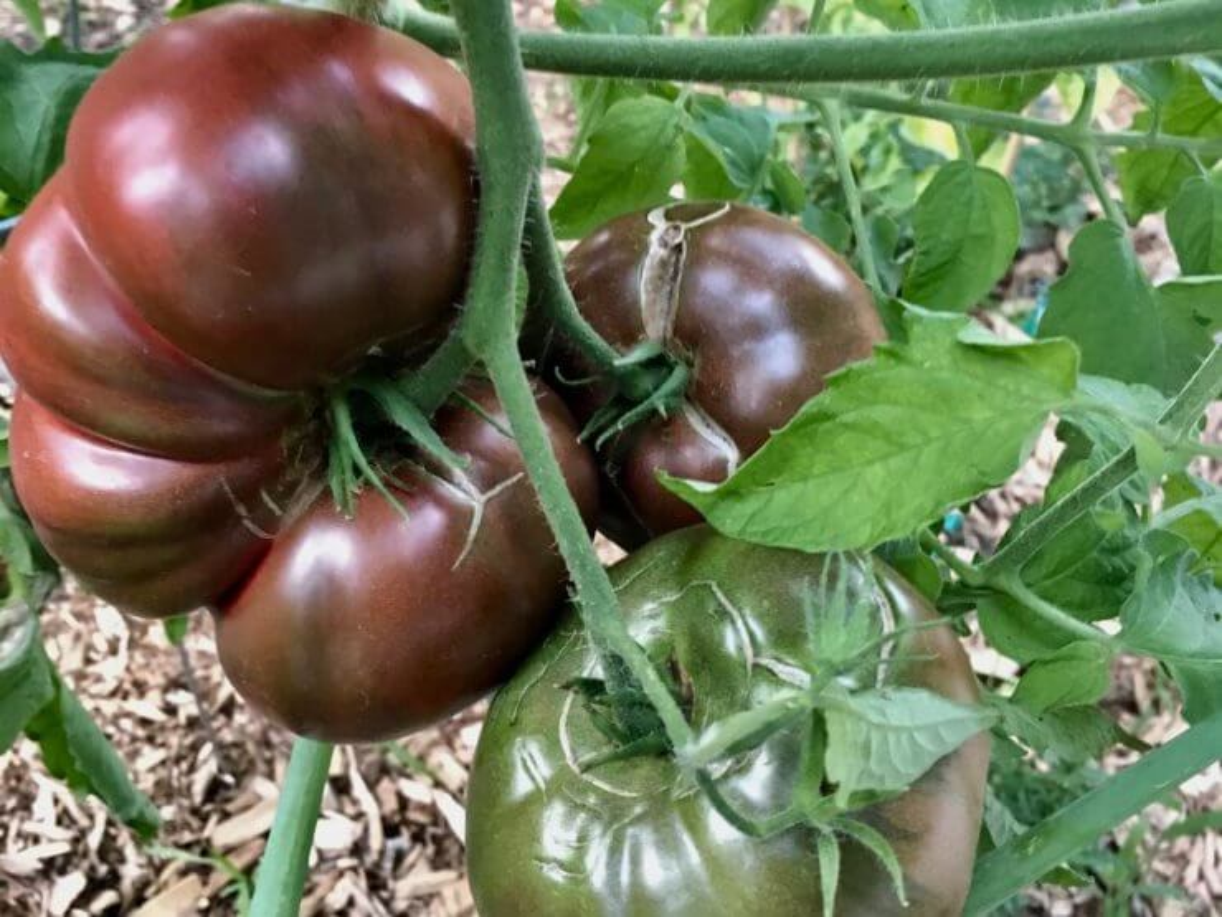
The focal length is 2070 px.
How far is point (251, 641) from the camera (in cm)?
36.1
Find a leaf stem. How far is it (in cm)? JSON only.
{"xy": [849, 190], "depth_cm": 46.6}
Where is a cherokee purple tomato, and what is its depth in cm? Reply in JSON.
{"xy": [408, 589], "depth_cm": 35.1}
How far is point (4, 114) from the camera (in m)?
0.360
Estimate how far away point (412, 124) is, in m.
0.326
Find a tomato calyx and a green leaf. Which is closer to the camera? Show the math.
Tomato calyx: at (370, 425), depth ≈ 36.0 cm
Green leaf: at (894, 440), depth ≈ 30.9 cm
Depths: 30.9 < 36.0
Closer to the camera: green leaf
